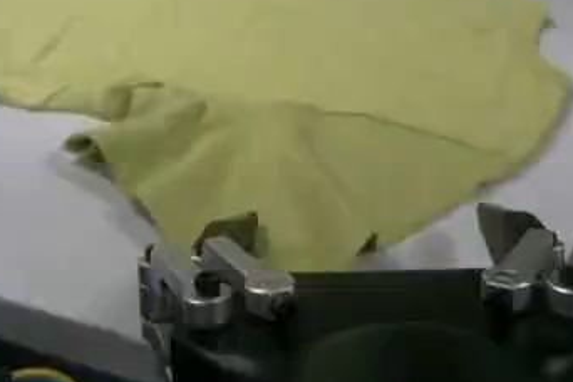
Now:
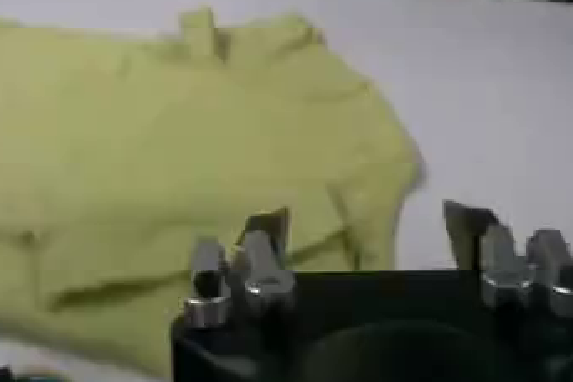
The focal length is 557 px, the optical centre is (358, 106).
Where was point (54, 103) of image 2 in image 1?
[135, 29]
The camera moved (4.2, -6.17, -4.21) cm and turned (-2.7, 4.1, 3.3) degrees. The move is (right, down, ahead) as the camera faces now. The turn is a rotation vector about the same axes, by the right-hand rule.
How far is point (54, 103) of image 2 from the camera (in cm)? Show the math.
Match in image 1: (135, 29)
Lens distortion: small
With the camera's turn undone = (135, 29) rotated by (2.7, -4.1, -3.3) degrees = (80, 14)
Disparity in y = 14 - 103 = -89 px
Pixels from centre = 14 - 106 = -92 px
Depth = (focal length * move down - pixels from centre * move ahead) / disparity = (557 * (-6.17) - (-92) * (-4.21)) / (-89) = (-3436.69 - 387.32) / (-89) = -3824.01 / (-89) = 43.0 cm
